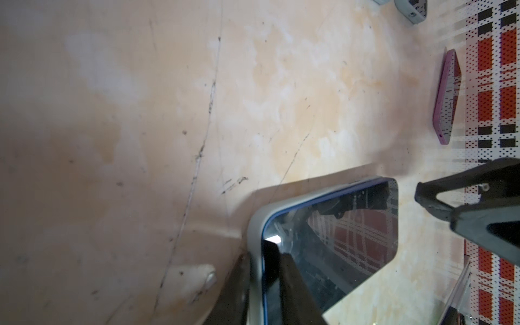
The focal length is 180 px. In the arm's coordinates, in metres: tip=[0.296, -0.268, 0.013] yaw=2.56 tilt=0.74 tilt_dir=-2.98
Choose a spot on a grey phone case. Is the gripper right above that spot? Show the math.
Grey phone case: at (254, 253)
Going straight down, the gripper lands at: (262, 266)
Gap right in the picture ≈ -0.005 m
Gap up in the picture ≈ 0.008 m
Picture right, in the arm's axes = (cos(yaw), sin(yaw)) = (cos(2.56), sin(2.56)) = (-0.836, 0.549)
Picture up, in the arm's axes = (-sin(yaw), cos(yaw)) = (-0.549, -0.836)
Move = gap right * picture right + gap up * picture up = -0.005 * (-0.836, 0.549) + 0.008 * (-0.549, -0.836) = (0.000, -0.009) m
Goal = tip + move = (0.296, -0.268) + (0.000, -0.009) = (0.296, -0.277) m
Length of the move = sqrt(0.000^2 + (-0.009)^2) = 0.009 m
Lined up (within 0.02 m)? 0.009 < 0.02, so yes
